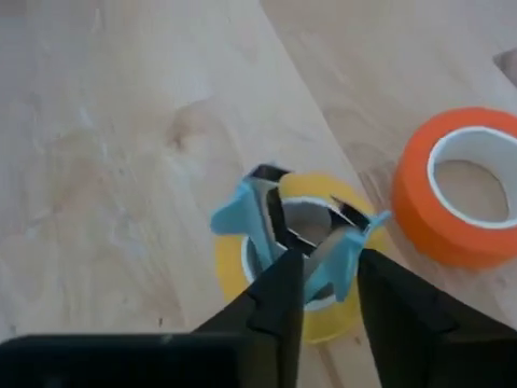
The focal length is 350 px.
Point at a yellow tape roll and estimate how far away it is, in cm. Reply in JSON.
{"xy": [327, 321], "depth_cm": 12.3}
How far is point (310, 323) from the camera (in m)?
0.12
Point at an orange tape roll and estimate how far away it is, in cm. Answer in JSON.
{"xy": [483, 136], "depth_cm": 13.9}
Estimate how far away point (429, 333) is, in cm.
5.8
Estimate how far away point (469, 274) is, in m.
0.14
